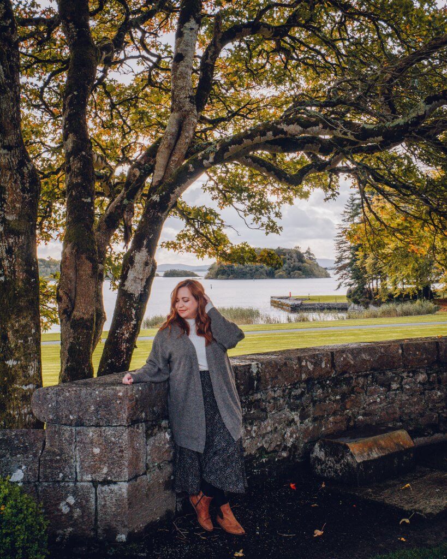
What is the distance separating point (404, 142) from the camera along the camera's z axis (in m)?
5.39

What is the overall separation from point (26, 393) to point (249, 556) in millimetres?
2293

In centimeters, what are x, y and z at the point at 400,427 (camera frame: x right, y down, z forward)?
(207, 172, 508)

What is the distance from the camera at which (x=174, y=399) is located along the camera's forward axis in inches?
136

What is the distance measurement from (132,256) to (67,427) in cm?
222

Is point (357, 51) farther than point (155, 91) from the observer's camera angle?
No

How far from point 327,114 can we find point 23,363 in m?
4.58

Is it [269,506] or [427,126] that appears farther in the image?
[427,126]

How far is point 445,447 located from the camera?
5.14 m

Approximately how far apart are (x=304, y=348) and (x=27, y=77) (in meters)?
7.00

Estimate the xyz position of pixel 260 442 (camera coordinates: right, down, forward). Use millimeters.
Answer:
(356, 1565, 4188)

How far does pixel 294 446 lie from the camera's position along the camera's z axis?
14.6ft

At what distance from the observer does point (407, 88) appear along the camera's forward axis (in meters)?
5.28

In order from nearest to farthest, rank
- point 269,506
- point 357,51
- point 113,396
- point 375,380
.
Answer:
point 113,396
point 269,506
point 375,380
point 357,51

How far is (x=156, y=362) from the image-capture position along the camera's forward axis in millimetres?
3518

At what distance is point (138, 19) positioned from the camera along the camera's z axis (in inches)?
262

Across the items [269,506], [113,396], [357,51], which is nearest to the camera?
[113,396]

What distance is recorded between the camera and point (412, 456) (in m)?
4.49

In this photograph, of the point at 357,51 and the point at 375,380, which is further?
the point at 357,51

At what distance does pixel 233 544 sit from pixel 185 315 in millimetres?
1760

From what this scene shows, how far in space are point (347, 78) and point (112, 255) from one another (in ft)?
20.7

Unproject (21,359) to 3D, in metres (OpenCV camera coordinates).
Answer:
(-1.80, 0.71, 3.87)

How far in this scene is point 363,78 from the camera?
5098mm
